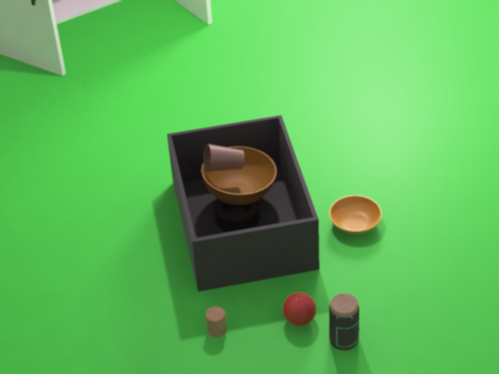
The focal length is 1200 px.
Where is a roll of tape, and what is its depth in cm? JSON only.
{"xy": [236, 220], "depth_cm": 297.6}
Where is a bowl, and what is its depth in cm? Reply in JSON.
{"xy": [355, 214], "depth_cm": 303.6}
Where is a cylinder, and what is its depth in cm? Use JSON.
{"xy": [216, 322], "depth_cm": 272.9}
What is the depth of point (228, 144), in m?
3.101
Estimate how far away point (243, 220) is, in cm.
298.0
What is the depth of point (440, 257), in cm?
291.7
